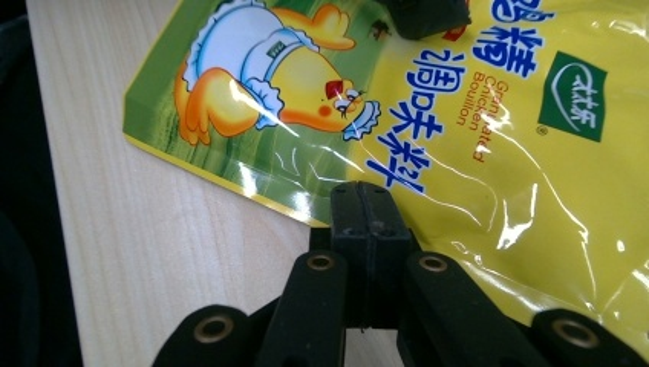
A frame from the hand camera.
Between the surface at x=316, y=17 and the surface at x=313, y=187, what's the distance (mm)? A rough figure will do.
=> 65 millimeters
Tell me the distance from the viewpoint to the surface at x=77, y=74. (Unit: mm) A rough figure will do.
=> 158 millimeters
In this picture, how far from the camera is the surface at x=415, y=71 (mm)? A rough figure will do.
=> 118 millimeters
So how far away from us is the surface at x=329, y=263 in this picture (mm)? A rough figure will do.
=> 68 millimeters
